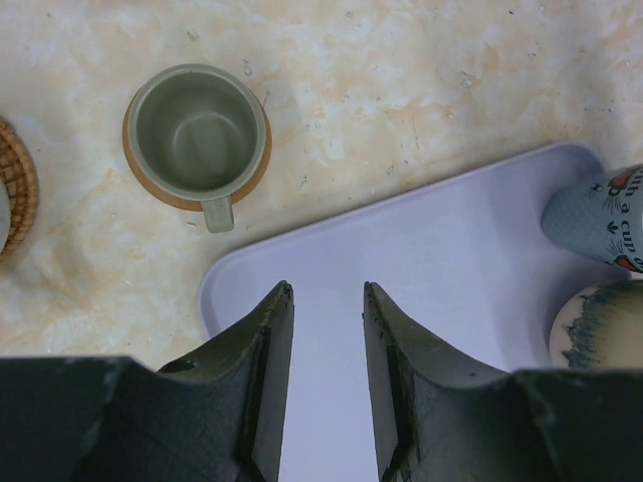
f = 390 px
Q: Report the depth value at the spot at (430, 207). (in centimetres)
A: 27.7
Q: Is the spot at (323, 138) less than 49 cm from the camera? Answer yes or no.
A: yes
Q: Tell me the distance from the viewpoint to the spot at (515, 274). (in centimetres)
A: 29.1
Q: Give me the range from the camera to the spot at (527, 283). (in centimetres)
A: 29.3
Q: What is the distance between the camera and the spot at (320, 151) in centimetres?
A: 26.4
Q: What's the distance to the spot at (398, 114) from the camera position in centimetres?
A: 27.2
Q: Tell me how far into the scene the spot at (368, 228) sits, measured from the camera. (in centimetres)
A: 27.0
